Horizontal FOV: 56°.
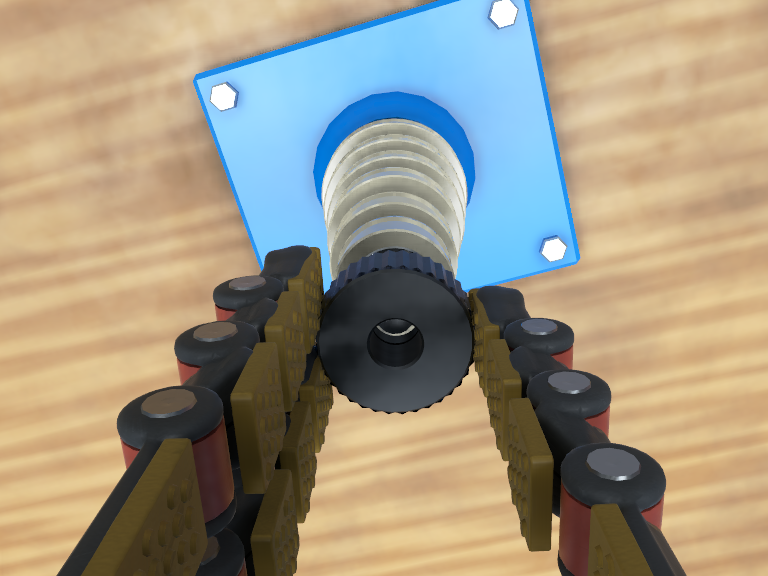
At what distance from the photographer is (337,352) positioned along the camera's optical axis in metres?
0.176

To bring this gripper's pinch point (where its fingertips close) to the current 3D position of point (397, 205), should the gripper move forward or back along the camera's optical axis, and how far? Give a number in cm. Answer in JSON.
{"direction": "forward", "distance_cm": 6.0}

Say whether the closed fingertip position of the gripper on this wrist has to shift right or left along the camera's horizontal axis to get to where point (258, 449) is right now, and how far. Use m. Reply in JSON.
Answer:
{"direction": "left", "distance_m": 0.023}

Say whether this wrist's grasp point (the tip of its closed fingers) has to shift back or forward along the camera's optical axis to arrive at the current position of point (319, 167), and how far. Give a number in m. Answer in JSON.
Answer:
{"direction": "forward", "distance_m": 0.195}

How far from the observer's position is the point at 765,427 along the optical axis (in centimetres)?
43.9

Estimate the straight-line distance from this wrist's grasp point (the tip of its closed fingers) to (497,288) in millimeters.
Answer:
31

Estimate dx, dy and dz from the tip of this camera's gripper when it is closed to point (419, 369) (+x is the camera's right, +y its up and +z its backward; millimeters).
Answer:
(5, -4, -9)

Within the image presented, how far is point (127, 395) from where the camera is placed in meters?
0.437

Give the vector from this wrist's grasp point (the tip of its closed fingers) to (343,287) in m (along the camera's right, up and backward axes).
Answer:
(-0.013, 0.016, -0.002)

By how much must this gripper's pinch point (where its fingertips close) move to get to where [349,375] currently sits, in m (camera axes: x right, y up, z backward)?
(-0.012, -0.005, -0.010)

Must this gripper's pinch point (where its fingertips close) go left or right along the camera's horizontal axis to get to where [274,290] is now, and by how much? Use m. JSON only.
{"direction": "left", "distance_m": 0.026}

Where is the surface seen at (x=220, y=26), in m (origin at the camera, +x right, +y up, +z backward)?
(-0.082, 0.132, -0.363)

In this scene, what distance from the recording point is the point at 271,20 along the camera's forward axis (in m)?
0.362

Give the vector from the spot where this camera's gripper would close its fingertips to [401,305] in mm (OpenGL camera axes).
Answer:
(1, 12, -3)

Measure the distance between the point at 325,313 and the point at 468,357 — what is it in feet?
0.120

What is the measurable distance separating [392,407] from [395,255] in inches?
1.50

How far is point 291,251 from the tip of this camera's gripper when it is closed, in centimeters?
3.6

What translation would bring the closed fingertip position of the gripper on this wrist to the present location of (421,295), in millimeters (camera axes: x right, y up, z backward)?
(6, 14, -2)

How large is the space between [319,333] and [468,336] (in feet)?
0.118

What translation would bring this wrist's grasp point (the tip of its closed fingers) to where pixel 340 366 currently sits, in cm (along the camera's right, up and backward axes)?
(-1.4, -0.3, -0.9)
